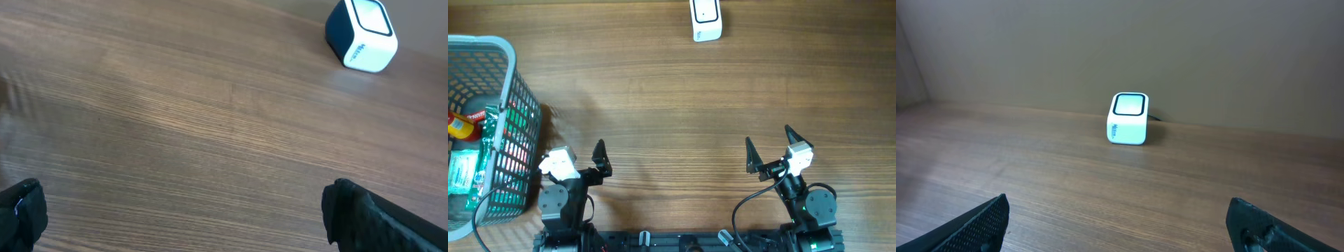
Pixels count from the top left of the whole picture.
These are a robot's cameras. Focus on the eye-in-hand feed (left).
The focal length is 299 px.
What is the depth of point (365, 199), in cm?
7.8
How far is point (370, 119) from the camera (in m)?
0.42
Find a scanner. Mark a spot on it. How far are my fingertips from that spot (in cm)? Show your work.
Where the fingertips would meet: pixel (185, 195), depth ≈ 9.5 cm
Scanner: pixel (362, 32), depth ≈ 48.7 cm
Ahead = object depth - fingertip depth = 48.7 - 9.5 = 39.2 cm
Right of the fingertips ≈ 28.8 cm
Down from the fingertips ≈ -12.8 cm
Straight-line distance = √(ahead² + right² + down²) = √(39.2² + 28.8² + (-12.8)²) = 50.3 cm
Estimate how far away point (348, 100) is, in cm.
44.3
